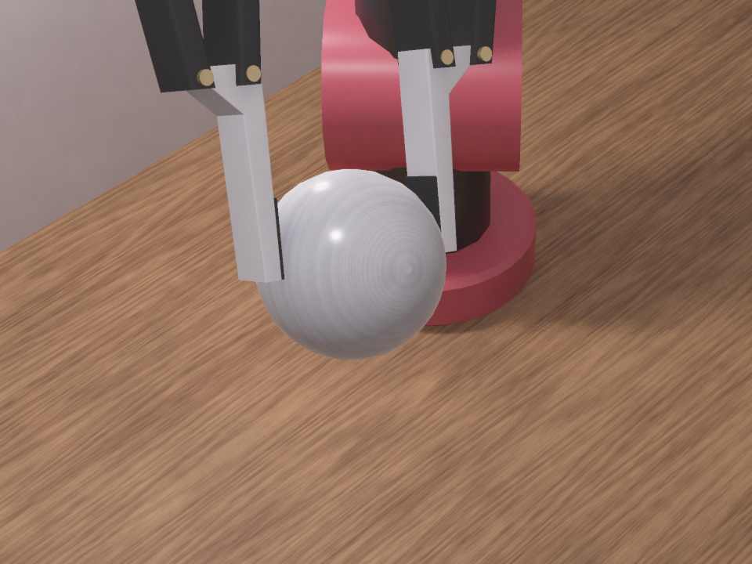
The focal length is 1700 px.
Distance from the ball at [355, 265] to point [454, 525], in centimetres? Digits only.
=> 45.9
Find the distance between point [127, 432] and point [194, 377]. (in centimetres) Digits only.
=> 5.7
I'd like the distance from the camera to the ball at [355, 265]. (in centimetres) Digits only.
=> 47.6
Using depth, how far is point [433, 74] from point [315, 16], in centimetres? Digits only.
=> 73.5
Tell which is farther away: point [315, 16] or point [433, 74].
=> point [315, 16]
